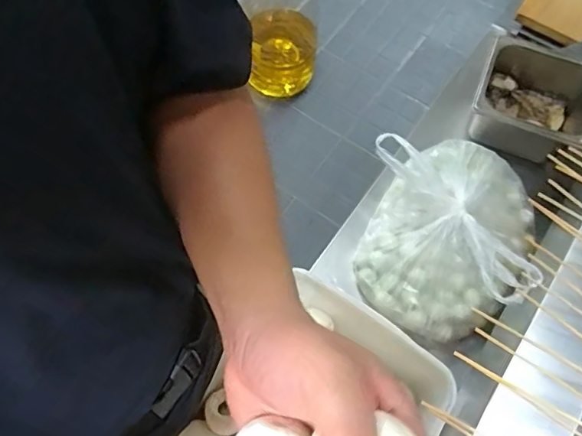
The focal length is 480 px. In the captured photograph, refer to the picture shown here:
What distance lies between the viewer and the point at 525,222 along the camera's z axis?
65.8cm

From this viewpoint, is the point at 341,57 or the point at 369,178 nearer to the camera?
the point at 369,178

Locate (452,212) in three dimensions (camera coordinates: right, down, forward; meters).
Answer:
(0.205, -0.007, 0.612)

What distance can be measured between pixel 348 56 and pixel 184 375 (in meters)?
1.653

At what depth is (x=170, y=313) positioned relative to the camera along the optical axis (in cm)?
34.0

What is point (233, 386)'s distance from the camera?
258 millimetres

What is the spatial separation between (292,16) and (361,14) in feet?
1.501

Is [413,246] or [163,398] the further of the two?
[413,246]

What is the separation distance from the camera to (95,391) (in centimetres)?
31.3

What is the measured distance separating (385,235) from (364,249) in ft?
0.114

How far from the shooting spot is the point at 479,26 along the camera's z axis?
1.846m

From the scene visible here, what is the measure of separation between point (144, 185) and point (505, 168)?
0.529 meters

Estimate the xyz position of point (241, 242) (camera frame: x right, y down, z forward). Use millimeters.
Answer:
(-30, 15, 291)

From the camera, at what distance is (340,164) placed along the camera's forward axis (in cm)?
164.1

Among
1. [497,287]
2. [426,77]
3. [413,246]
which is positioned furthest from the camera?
[426,77]

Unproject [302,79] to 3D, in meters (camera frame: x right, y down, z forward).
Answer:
(0.042, -0.493, 1.708)

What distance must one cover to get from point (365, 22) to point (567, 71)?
131.4cm

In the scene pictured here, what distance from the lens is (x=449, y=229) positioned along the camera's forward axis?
61.0 cm

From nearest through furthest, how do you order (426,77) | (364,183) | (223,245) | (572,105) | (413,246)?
(223,245) < (413,246) < (572,105) < (364,183) < (426,77)

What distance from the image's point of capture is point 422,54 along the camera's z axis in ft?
5.944

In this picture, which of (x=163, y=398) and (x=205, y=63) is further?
(x=163, y=398)

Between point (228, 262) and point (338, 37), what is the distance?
1.747m

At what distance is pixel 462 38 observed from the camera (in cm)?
183.2
